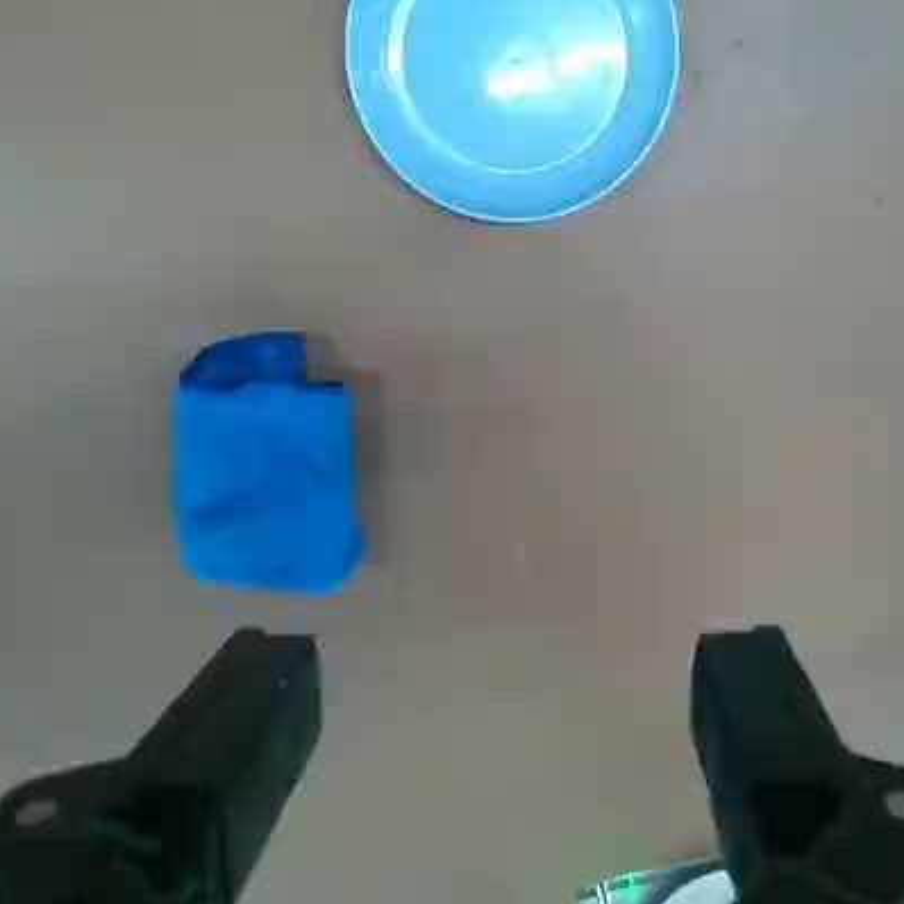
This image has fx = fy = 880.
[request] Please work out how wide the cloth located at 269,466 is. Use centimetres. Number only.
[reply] 11.7
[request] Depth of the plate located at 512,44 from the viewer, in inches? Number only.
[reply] 21.0
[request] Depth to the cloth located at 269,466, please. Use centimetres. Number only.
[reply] 56.2
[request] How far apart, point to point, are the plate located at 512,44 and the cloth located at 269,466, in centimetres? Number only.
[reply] 30.6
